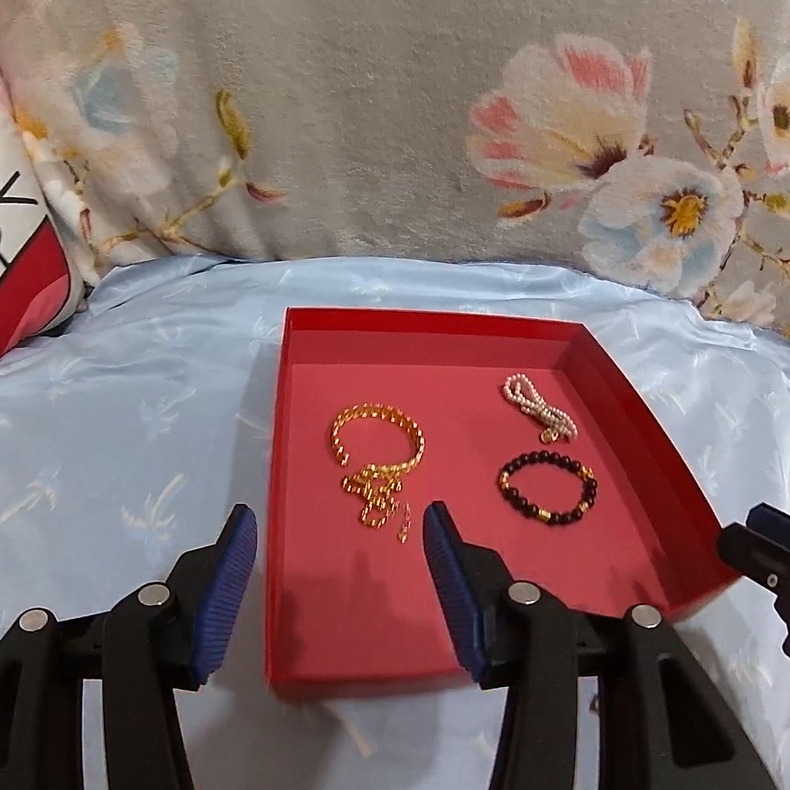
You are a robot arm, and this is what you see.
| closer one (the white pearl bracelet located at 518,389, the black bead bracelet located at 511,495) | the black bead bracelet |
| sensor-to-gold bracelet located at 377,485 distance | 24 centimeters |
